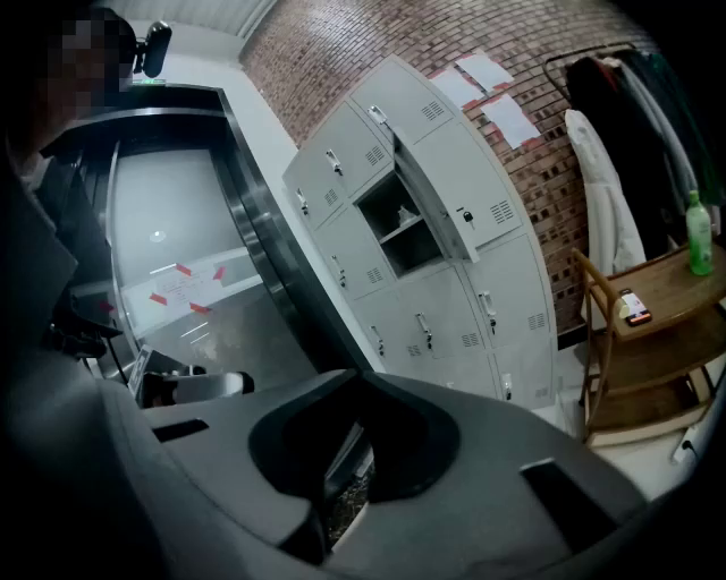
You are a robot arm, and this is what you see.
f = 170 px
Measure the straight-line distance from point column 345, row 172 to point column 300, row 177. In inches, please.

12.8

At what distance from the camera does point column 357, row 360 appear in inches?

34.9

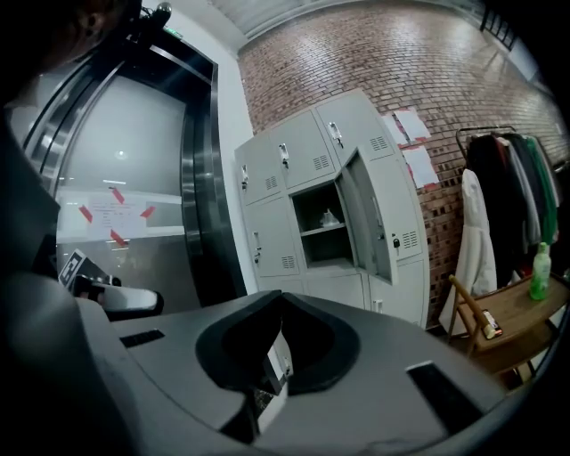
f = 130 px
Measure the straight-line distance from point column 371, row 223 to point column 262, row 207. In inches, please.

22.4

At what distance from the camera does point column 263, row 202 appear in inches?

30.2

